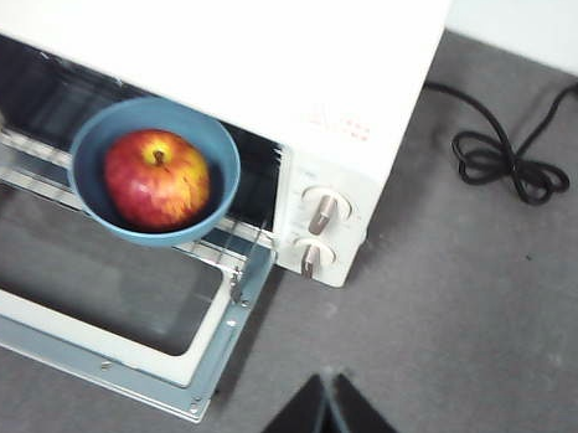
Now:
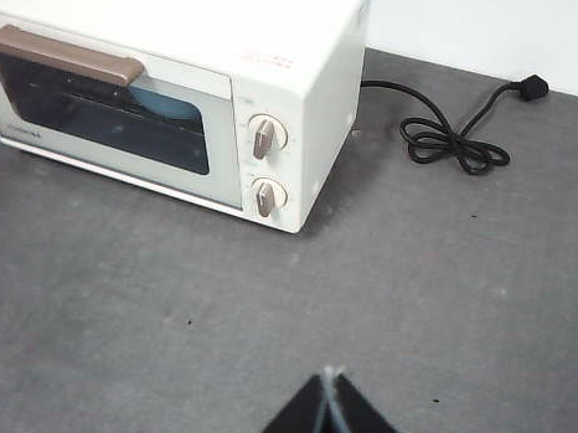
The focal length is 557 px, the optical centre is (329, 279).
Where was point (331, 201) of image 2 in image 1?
[372, 235]
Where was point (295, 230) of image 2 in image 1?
[338, 285]
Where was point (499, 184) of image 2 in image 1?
[557, 216]
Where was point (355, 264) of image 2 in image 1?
[399, 319]
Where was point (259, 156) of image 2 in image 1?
[316, 232]
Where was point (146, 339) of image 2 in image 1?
[169, 415]
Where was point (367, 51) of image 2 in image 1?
hidden
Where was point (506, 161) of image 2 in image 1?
[566, 187]
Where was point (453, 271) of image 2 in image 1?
[505, 330]
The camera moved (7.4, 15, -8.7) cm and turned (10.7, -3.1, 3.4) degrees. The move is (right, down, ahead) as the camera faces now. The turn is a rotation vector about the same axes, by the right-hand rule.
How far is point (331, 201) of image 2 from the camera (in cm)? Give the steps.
In image 1: (372, 235)
Lens distortion: small
Corrected for the turn = (372, 235) rotated by (-10.7, 3.1, -3.4) degrees = (403, 336)
Shift in y = 336 - 201 = 135 px
Pixels from centre = 336 - 279 = 57 px
Depth = (focal length * move down - pixels from centre * move ahead) / shift = (557 * 15 - 57 * (-8.7)) / 135 = (8355 - (-495.9)) / 135 = 8850.9 / 135 = 65.6 cm
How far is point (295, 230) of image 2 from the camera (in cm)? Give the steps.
In image 1: (338, 285)
Lens distortion: small
Corrected for the turn = (338, 285) rotated by (-10.7, 3.1, -3.4) degrees = (372, 389)
Shift in y = 389 - 230 = 159 px
Pixels from centre = 389 - 279 = 110 px
Depth = (focal length * move down - pixels from centre * move ahead) / shift = (557 * 15 - 110 * (-8.7)) / 159 = (8355 - (-957)) / 159 = 9312 / 159 = 58.6 cm
